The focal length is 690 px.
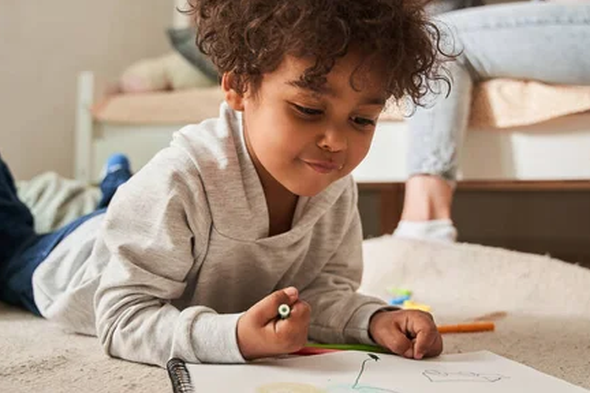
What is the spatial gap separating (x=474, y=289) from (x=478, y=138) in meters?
0.29

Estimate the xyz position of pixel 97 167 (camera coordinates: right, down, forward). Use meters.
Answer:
(-0.49, -0.07, 1.71)

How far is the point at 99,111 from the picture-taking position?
1673 millimetres

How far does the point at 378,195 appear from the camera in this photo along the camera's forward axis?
232cm

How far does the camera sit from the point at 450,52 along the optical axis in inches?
43.2

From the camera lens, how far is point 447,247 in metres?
1.09

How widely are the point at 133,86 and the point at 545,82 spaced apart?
0.96 meters

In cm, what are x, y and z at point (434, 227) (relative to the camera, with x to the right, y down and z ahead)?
(23, 5, 112)

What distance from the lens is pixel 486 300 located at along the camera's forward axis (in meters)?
1.02

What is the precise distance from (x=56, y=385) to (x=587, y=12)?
948mm

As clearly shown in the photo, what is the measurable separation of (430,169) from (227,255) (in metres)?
0.55

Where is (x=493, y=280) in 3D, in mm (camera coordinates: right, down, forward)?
(307, 130, 1062)

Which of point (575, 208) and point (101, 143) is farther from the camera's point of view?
point (575, 208)

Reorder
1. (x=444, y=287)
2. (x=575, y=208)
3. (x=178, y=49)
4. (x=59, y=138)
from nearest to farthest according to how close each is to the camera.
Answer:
1. (x=444, y=287)
2. (x=178, y=49)
3. (x=59, y=138)
4. (x=575, y=208)

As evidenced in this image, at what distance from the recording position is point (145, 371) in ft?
1.90

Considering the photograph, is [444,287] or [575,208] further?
[575,208]

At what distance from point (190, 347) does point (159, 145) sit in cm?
108

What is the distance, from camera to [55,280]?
819 millimetres

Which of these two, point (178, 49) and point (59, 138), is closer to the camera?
point (178, 49)

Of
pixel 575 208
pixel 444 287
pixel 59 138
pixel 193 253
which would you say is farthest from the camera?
pixel 575 208

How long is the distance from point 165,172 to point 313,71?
17cm

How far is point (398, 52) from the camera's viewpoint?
60 centimetres

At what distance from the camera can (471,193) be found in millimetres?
2268
